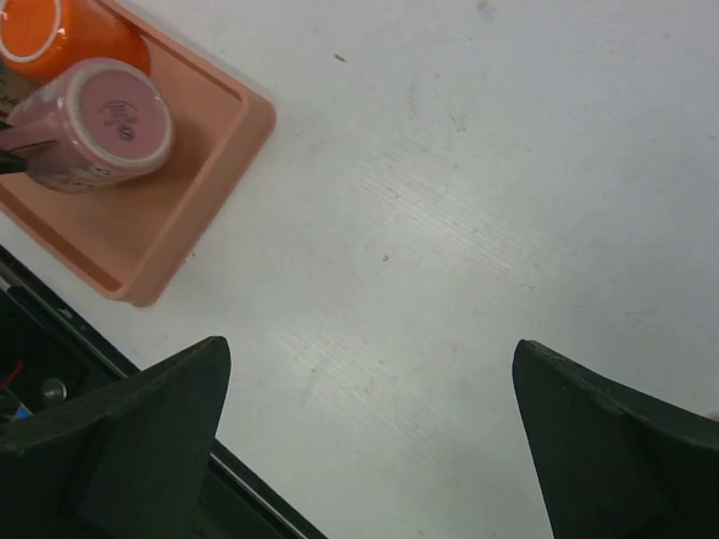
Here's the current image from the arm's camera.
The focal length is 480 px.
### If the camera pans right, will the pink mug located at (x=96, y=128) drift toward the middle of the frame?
no

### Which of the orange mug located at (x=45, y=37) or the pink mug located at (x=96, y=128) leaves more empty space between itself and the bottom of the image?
the orange mug

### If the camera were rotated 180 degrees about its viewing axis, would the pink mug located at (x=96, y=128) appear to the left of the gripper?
no

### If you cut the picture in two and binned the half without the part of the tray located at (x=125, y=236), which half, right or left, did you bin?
right

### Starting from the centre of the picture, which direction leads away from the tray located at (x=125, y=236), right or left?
right

